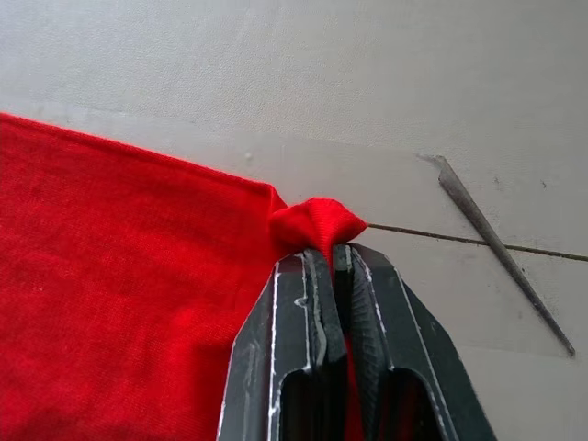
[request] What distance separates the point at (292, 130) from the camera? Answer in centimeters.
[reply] 12.1
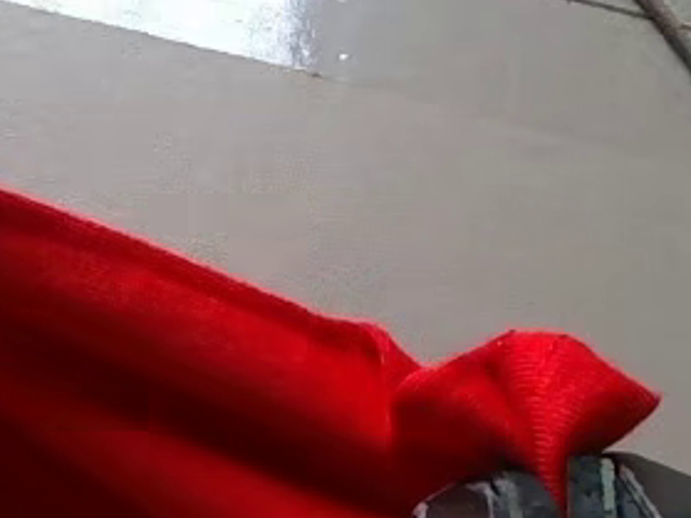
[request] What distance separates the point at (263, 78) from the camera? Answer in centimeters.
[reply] 17.7
